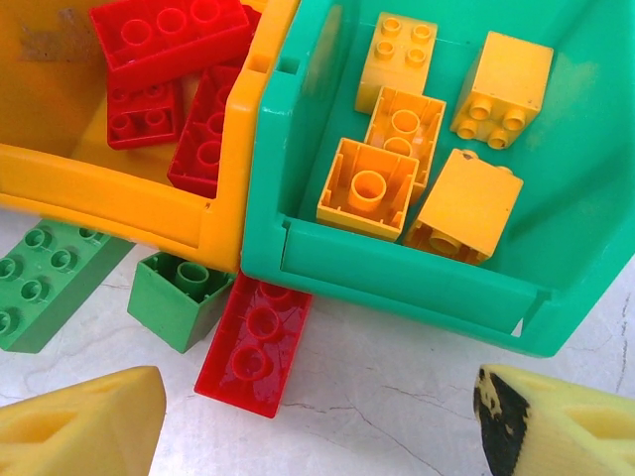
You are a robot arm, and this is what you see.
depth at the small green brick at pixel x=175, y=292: 147 mm
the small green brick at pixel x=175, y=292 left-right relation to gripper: left
